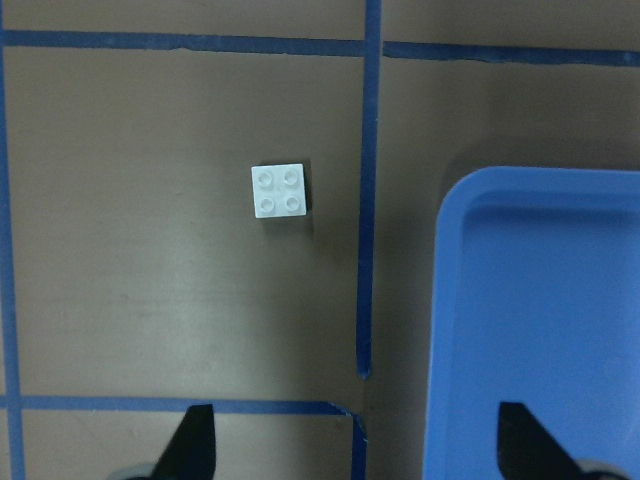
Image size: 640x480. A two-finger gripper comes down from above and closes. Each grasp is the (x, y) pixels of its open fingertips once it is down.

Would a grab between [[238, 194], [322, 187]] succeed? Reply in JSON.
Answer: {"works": true}

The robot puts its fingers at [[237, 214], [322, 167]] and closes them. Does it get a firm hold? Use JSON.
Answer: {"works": true}

